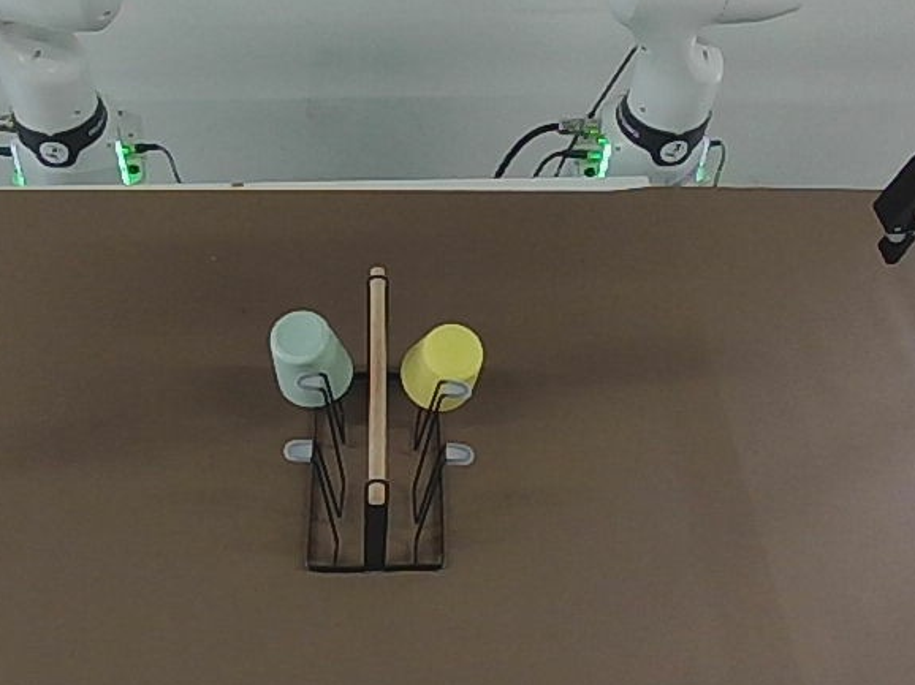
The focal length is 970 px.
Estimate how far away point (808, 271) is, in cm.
117.6
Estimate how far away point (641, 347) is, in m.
1.110
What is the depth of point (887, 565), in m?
0.954
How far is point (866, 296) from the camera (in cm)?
115.7
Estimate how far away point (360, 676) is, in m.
0.883
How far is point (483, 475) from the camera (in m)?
1.009
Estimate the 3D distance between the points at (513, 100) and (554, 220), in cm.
78.5
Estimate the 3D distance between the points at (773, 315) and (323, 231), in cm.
54.4
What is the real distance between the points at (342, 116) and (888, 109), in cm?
110.2
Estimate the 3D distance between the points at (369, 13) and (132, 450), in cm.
106.6
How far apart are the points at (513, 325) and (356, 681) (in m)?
0.455
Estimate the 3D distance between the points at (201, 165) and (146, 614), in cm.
129.5
